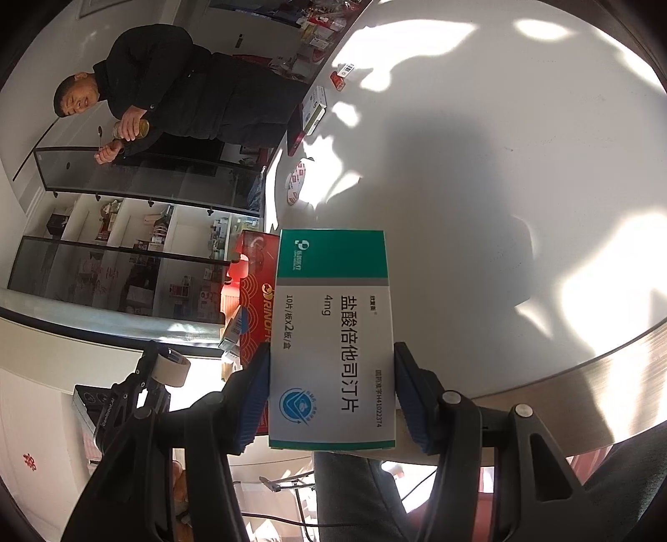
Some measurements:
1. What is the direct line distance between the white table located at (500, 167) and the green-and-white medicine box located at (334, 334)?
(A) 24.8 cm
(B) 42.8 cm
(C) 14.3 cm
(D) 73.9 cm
C
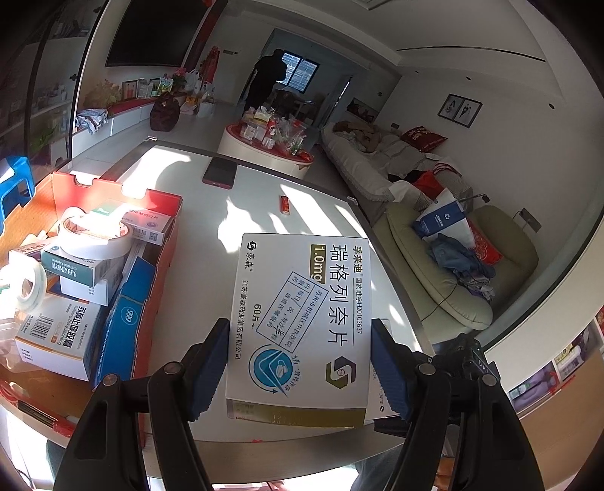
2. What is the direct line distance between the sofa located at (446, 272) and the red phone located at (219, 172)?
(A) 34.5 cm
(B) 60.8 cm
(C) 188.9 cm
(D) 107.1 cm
D
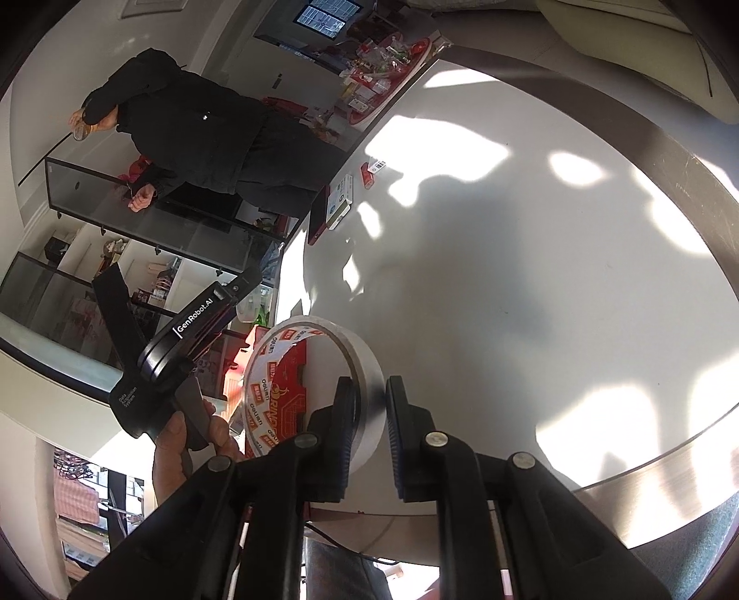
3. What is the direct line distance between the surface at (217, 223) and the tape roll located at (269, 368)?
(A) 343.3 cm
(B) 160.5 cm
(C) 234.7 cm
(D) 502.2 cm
C
